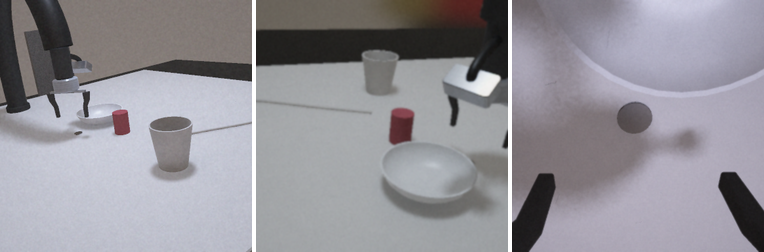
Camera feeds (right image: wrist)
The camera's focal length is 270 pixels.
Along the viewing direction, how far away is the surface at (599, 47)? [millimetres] Approximately 130 mm
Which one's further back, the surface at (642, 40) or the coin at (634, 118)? The coin at (634, 118)
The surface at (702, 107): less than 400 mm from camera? Yes
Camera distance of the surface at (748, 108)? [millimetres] Approximately 185 mm
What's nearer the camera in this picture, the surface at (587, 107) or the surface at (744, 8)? The surface at (744, 8)
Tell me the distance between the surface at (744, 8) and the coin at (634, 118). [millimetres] Approximately 86 mm
